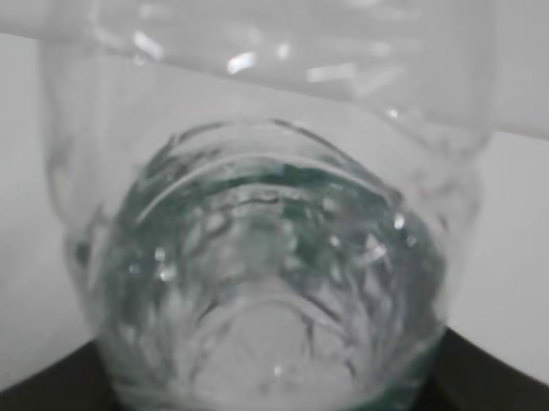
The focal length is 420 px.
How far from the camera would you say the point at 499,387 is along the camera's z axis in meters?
0.063

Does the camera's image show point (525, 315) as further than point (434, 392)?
Yes

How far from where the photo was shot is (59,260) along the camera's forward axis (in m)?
0.316

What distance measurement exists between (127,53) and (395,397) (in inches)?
16.01

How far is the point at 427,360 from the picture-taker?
7.4cm

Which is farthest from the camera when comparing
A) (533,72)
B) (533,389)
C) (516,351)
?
(533,72)

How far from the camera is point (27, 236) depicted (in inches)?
13.15

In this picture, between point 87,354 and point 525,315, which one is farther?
point 525,315

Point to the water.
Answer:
[267,283]

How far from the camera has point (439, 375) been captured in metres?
0.067

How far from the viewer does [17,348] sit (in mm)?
260

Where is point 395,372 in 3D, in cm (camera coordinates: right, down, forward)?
(2.4, 3.7, 8.6)

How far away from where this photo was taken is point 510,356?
266mm

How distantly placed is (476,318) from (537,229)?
0.121 m

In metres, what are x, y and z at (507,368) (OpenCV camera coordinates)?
(0.038, 0.030, 0.070)

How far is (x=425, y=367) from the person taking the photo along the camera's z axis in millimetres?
72
